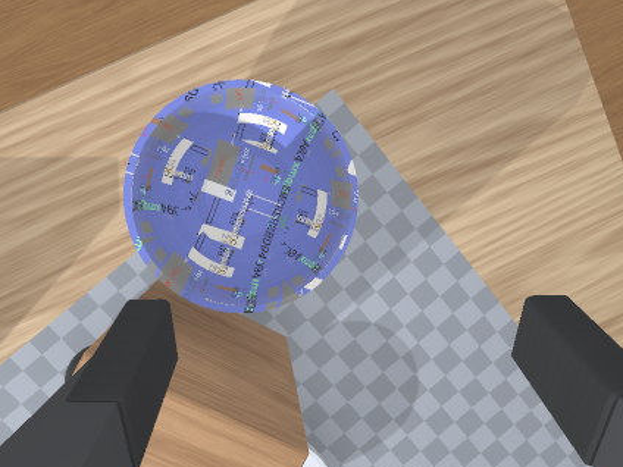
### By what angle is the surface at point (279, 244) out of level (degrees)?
48

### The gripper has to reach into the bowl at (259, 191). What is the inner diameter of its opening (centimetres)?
12

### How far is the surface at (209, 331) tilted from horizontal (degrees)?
90

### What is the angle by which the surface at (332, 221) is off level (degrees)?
71

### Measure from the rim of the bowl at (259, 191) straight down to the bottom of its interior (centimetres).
6

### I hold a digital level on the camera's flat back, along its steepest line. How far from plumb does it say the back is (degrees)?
80

